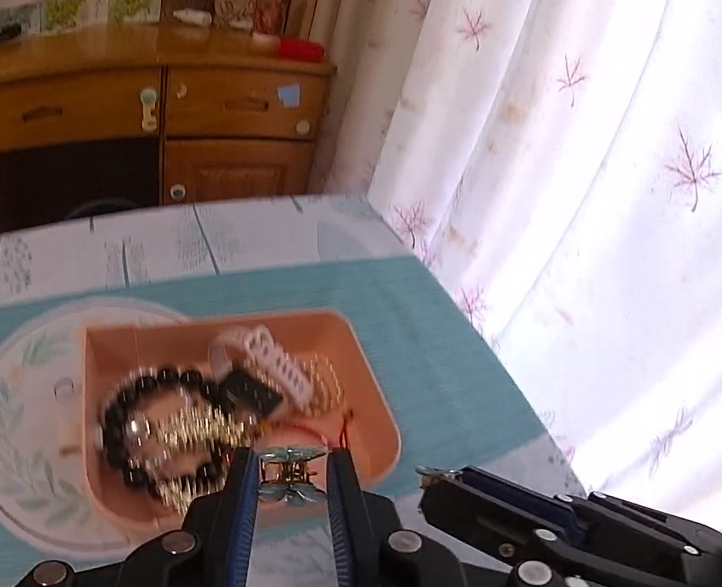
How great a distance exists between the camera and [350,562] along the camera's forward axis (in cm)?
7.2

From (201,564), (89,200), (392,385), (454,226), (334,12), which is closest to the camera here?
(201,564)

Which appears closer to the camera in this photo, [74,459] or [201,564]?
[201,564]

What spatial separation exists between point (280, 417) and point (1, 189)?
2.833ft

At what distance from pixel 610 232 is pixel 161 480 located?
42.2 centimetres

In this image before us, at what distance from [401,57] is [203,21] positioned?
2.275 ft

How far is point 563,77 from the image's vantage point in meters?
0.41

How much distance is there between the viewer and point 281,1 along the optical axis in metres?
0.85

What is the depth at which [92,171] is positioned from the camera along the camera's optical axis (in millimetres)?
752

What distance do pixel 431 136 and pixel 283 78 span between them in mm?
357

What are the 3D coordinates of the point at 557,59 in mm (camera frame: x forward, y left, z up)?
(412, -237, 274)

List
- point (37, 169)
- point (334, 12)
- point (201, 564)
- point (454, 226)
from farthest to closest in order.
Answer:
point (334, 12)
point (37, 169)
point (454, 226)
point (201, 564)

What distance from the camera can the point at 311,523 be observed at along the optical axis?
9.05 inches

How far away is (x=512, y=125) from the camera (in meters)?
0.46

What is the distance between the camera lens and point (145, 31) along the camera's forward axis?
0.86 m

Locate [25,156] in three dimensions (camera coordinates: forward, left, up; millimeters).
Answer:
(651, 662, 308)

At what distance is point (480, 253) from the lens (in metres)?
0.56

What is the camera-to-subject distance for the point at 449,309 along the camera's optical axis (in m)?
0.42

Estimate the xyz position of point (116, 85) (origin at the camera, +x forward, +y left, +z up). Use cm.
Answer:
(65.2, 43.9, 41.3)

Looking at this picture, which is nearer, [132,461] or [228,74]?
[132,461]

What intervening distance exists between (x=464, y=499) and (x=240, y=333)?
0.17 meters

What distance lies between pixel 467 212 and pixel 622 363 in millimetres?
279

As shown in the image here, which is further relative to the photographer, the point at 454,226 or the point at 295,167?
the point at 295,167
